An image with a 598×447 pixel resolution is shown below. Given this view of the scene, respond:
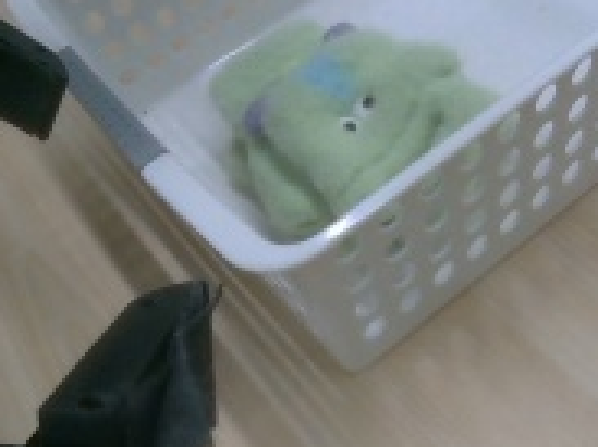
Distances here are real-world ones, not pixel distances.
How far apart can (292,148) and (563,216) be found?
103 mm

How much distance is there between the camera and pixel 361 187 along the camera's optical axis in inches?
9.31

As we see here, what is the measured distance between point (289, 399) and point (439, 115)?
11.1cm

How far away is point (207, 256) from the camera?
297mm

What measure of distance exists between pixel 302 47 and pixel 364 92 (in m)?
0.048

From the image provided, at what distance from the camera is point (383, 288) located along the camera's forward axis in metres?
0.214

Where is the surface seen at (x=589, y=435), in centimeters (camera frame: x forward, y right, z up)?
(20.9, 9.0, -6.6)

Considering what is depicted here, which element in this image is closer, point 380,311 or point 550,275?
point 380,311

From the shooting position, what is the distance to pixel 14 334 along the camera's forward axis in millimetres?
300

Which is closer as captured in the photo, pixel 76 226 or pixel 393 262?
pixel 393 262

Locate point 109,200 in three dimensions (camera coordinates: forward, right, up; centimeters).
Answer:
(33.4, -8.6, 1.0)

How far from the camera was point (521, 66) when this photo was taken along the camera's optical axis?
0.314 metres

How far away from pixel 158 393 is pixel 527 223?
0.636 feet

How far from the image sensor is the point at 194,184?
0.203 meters

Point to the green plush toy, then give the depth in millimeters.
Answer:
(338, 112), 263 millimeters

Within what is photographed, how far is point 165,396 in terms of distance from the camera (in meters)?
0.078

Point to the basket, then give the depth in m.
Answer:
(511,135), 0.200 m

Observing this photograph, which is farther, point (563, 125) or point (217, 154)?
point (217, 154)

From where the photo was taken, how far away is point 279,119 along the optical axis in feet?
0.865
